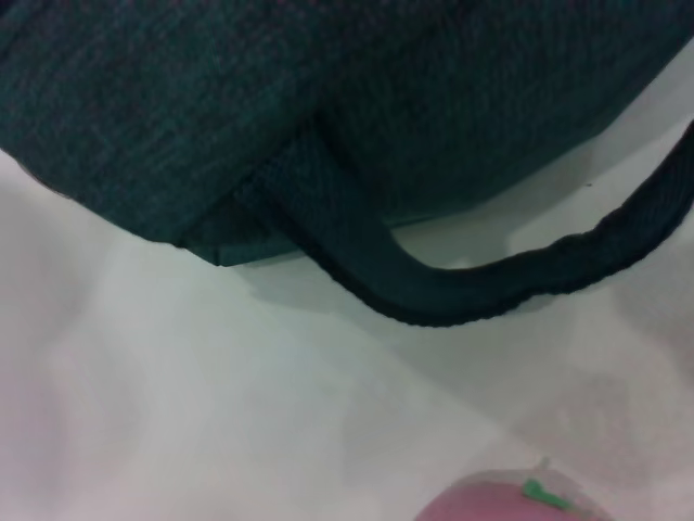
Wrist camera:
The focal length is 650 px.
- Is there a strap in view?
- Yes, a dark strap curves across the pale surface.
- 500mm: is the spot at pixel (304, 341) farther than that from the camera?
- No.
- camera to the peach seen at (499, 500) distance pls
- 208mm.
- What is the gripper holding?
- No gripper is visible in the photo, and nothing can be seen being held.
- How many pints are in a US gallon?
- Eight pints
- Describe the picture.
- A dark teal fabric item with a looped strap, which looks like a bag, lies on a pale surface, with part of a rounded pink object with a green bit on it at the bottom edge.
- For this image, determine the depth of the spot at pixel (158, 492).
- 252mm.
